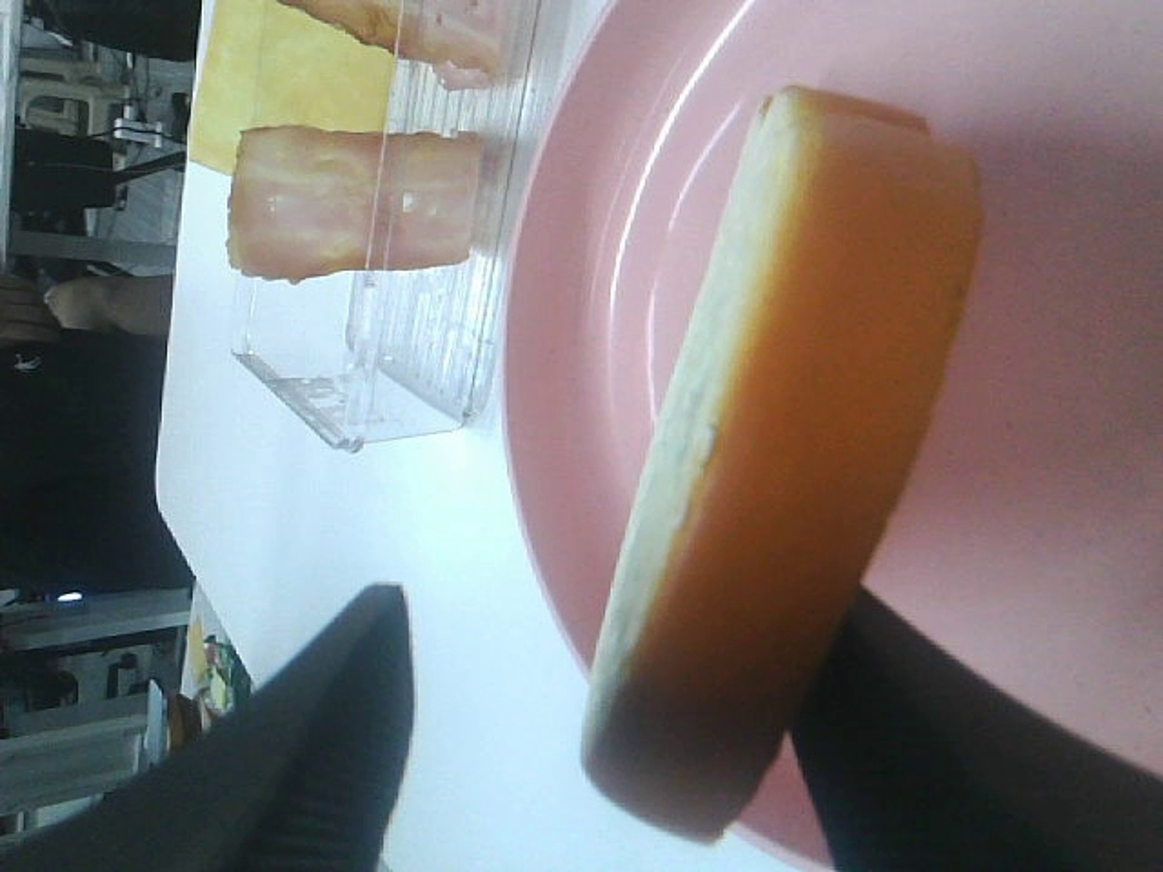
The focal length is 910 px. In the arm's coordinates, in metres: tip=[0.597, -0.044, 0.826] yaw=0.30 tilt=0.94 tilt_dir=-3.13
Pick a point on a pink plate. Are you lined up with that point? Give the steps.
Pink plate: at (1020, 554)
Where the gripper would land if it went straight down: (960, 527)
Gap right in the image ≈ 0.012 m
Gap up in the image ≈ -0.003 m
Image right, in the arm's axes = (cos(yaw), sin(yaw)) = (cos(0.30), sin(0.30)) = (0.955, 0.296)
Image up, in the arm's axes = (-sin(yaw), cos(yaw)) = (-0.296, 0.955)
Move = gap right × image right + gap up × image up = 0.012 × (0.955, 0.296) + (-0.003) × (-0.296, 0.955) = (0.012, 0.001) m
New position = tip + move = (0.597, -0.044) + (0.012, 0.001) = (0.609, -0.043) m
Length of the move = √(0.012² + 0.001²) = 0.012 m
Lined up (within 0.02 m)? 0.012 < 0.02, so yes
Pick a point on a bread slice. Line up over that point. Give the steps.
Bread slice: at (809, 371)
Where the gripper would land if it went straight down: (960, 527)
Gap right in the image ≈ 0.035 m, after correcting for the viewing angle (in raw pixels, the point is left of the landing spot)
Gap up in the image ≈ 0.038 m
Image right, in the arm's axes = (cos(yaw), sin(yaw)) = (cos(0.30), sin(0.30)) = (0.955, 0.296)
Image up, in the arm's axes = (-sin(yaw), cos(yaw)) = (-0.296, 0.955)
Move = gap right × image right + gap up × image up = 0.035 × (0.955, 0.296) + 0.038 × (-0.296, 0.955) = (0.022, 0.047) m
New position = tip + move = (0.597, -0.044) + (0.022, 0.047) = (0.619, 0.003) m
Length of the move = √(0.022² + 0.047²) = 0.052 m
Already lined up (within 0.02 m)? 0.052 ≥ 0.02, so no
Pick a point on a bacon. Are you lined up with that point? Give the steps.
Bacon: at (309, 217)
Where the gripper would land if it went straight down: (960, 527)
Gap right in the image ≈ -0.178 m
Gap up in the image ≈ 0.065 m
Image right, in the arm's axes = (cos(yaw), sin(yaw)) = (cos(0.30), sin(0.30)) = (0.955, 0.296)
Image up, in the arm's axes = (-sin(yaw), cos(yaw)) = (-0.296, 0.955)
Move = gap right × image right + gap up × image up = -0.178 × (0.955, 0.296) + 0.065 × (-0.296, 0.955) = (-0.189, 0.009) m
New position = tip + move = (0.597, -0.044) + (-0.189, 0.009) = (0.408, -0.035) m
Length of the move = √((-0.189)² + 0.009²) = 0.189 m
Lined up (within 0.02 m)? 0.189 ≥ 0.02, so no
